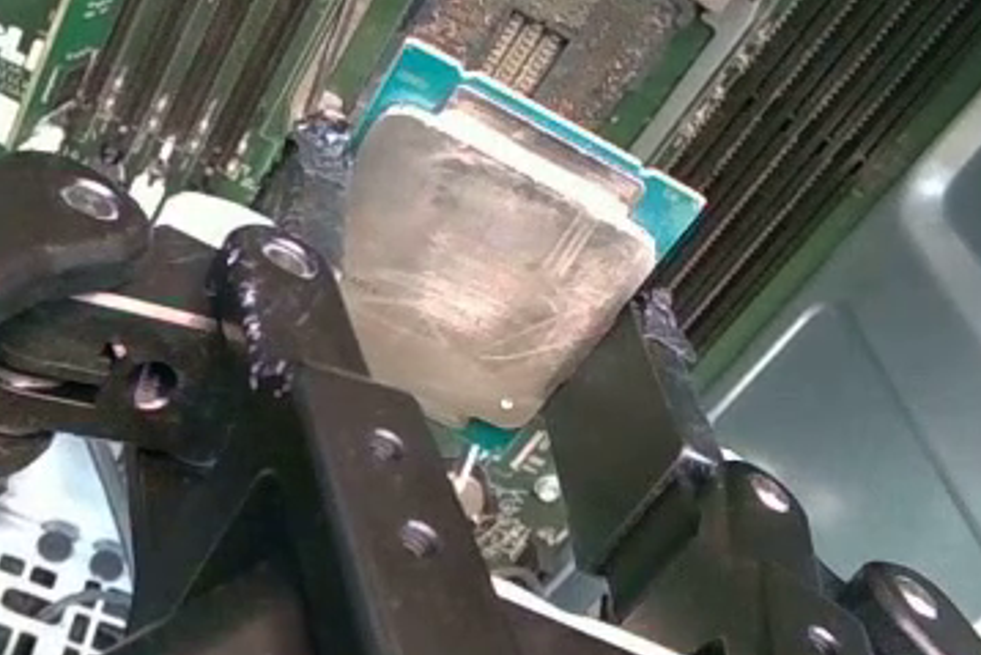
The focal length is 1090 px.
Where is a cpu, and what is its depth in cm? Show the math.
Pixel: (497, 272)
Endpoints: (348, 184), (608, 327)
Size in pixels = √((608 - 348)² + (327 - 184)²) = 297 px
Physical size ≈ 4.1 cm
Depth = focal length · physical size / size in pixels = 1090 · 4.1 / 297 = 15.0 cm
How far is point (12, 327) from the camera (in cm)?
9.7
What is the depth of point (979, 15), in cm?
22.4
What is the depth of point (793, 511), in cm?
11.8
